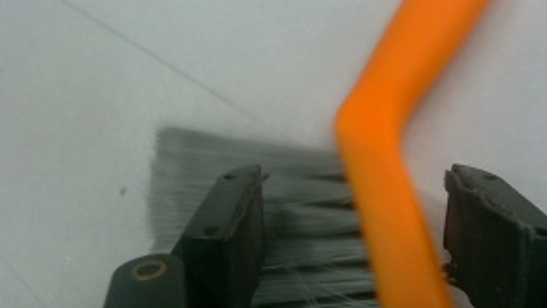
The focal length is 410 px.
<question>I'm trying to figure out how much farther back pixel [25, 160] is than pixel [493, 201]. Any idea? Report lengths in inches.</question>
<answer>3.7 in.</answer>
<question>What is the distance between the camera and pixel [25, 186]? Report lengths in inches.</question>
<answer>6.4 in.</answer>
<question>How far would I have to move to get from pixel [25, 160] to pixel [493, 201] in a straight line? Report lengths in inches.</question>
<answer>6.6 in.</answer>
